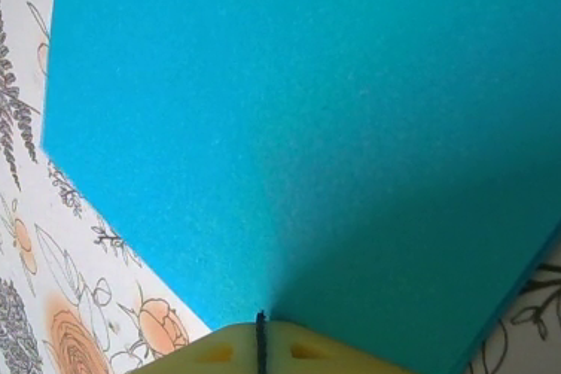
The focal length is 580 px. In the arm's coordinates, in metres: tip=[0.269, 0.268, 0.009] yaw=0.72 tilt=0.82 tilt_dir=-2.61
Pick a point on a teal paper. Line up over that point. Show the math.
Teal paper: at (372, 11)
Spot straight below the gripper: (268, 348)
Gap right in the picture ≈ 0.018 m
Gap up in the picture ≈ 0.055 m
Picture right, in the arm's axes = (cos(yaw), sin(yaw)) = (cos(0.72), sin(0.72)) = (0.752, 0.659)
Picture up, in the arm's axes = (-sin(yaw), cos(yaw)) = (-0.659, 0.752)
Move = gap right × picture right + gap up × picture up = 0.018 × (0.752, 0.659) + 0.055 × (-0.659, 0.752) = (-0.023, 0.053) m
Goal = tip + move = (0.269, 0.268) + (-0.023, 0.053) = (0.246, 0.321) m
Distance to move = √((-0.023)² + 0.053²) = 0.058 m
Already lined up (within 0.02 m)? 0.058 ≥ 0.02, so no
